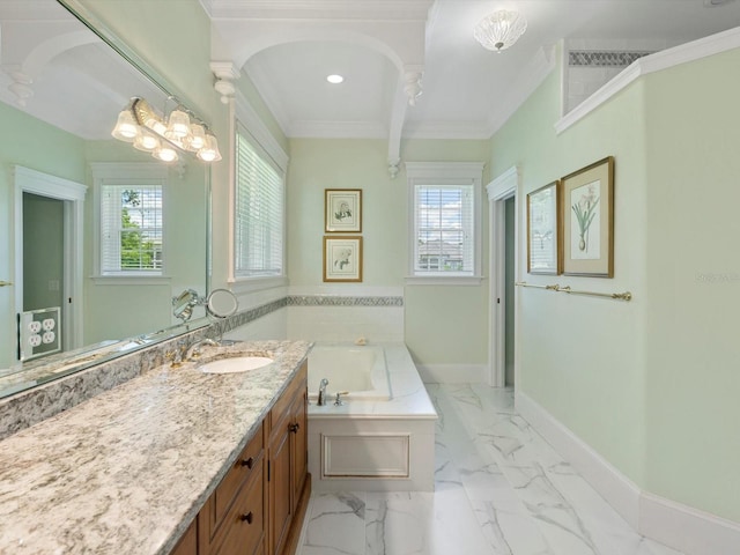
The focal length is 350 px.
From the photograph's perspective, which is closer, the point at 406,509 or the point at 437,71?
the point at 406,509

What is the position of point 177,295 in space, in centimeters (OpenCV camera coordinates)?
(-87, 8, 158)

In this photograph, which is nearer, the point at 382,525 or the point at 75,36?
the point at 75,36

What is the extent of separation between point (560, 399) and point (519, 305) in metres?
0.89

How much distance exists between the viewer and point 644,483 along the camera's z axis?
1657 millimetres

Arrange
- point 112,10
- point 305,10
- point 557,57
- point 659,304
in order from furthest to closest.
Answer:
point 557,57 → point 305,10 → point 659,304 → point 112,10

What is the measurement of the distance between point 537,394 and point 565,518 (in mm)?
1055

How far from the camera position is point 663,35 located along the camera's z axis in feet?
7.26

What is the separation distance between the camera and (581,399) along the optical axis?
2154 mm

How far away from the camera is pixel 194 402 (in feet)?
3.45

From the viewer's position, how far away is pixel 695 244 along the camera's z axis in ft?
5.03

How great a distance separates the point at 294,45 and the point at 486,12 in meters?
1.23

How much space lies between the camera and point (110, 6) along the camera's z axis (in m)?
1.22

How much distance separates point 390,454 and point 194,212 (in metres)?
1.69

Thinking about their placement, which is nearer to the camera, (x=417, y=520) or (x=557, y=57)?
(x=417, y=520)

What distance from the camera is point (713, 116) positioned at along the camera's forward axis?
1488 mm

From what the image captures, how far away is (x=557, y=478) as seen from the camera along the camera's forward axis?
210 cm

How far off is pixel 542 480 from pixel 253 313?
2.21m

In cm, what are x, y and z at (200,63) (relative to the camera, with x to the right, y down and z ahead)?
(-89, -113, 184)

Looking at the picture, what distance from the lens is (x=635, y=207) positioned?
1.70 metres

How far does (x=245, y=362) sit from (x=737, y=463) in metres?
2.16

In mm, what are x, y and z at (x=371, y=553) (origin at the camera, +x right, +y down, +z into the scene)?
(8, 1240, 1575)

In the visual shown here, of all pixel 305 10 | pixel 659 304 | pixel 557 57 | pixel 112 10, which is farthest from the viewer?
pixel 557 57
